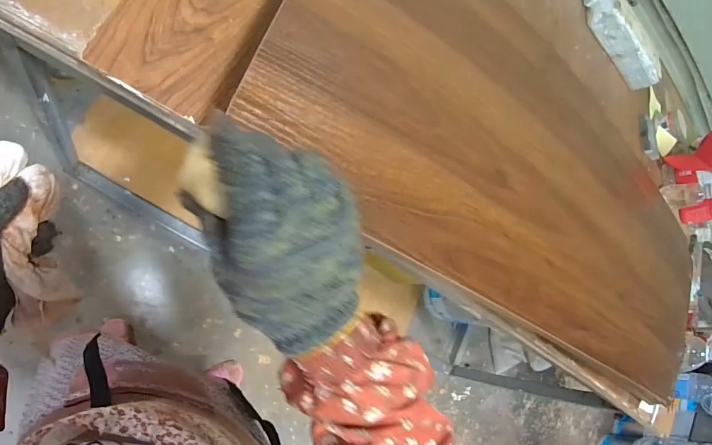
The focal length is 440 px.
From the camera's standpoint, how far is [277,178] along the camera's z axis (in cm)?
22.1

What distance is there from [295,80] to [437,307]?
1.317m

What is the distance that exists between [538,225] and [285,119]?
284 mm

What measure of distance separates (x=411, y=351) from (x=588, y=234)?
0.309 meters

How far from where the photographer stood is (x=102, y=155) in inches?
40.67

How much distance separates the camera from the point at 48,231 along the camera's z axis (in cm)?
29.8

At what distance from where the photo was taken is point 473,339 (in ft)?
5.501

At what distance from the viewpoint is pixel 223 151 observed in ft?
0.692

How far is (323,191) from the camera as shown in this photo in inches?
9.27

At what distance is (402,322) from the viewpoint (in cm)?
153.0

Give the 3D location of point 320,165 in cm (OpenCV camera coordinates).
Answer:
(-1.9, -3.2, 24.0)

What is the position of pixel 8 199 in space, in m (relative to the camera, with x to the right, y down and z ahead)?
(-0.255, -0.016, 0.246)

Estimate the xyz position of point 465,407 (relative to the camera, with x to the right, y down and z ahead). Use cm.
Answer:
(49.3, 76.5, 167.8)

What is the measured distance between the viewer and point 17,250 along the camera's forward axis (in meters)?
0.266

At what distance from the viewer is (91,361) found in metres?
0.389
